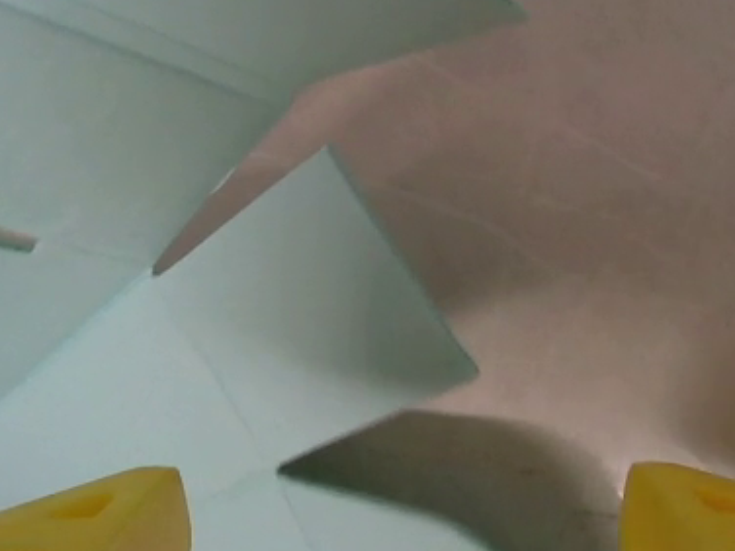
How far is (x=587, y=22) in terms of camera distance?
0.096 meters

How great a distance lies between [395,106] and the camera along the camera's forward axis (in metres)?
0.116

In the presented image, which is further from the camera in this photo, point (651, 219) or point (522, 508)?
point (522, 508)

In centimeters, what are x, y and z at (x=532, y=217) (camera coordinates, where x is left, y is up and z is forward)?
(-2.3, 0.8, 10.8)

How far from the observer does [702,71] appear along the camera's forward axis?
0.296 feet

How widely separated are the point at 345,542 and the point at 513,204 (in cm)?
6.8

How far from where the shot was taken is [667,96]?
3.67 inches

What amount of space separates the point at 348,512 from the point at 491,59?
7.9 centimetres

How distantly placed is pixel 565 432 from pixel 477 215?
0.112ft

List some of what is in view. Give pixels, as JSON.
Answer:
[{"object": "paper box", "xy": [292, 311]}]

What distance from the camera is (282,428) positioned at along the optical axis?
121mm

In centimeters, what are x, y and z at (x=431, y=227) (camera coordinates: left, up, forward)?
(-1.0, 0.7, 11.8)

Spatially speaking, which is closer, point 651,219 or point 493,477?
point 651,219

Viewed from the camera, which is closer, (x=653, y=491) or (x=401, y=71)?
(x=653, y=491)

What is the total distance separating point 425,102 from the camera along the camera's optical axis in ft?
0.370

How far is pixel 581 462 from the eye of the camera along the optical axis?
113 mm

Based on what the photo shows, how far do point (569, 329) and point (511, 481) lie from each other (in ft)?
0.091

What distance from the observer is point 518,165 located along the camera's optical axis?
0.107 m
